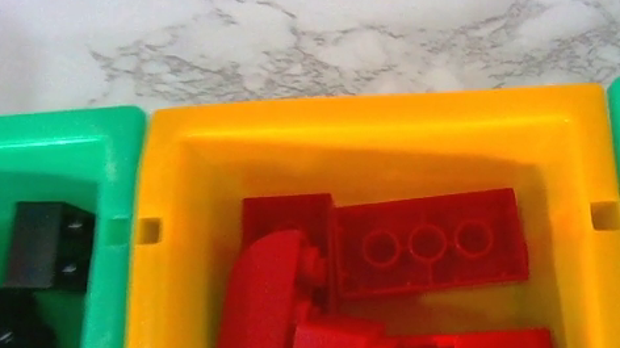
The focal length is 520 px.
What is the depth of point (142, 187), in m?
0.133
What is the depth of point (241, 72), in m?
0.226
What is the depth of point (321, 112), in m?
0.134
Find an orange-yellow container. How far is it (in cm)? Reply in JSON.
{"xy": [539, 141], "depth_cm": 13.7}
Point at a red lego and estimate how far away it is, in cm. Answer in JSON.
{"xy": [443, 242], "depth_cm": 17.7}
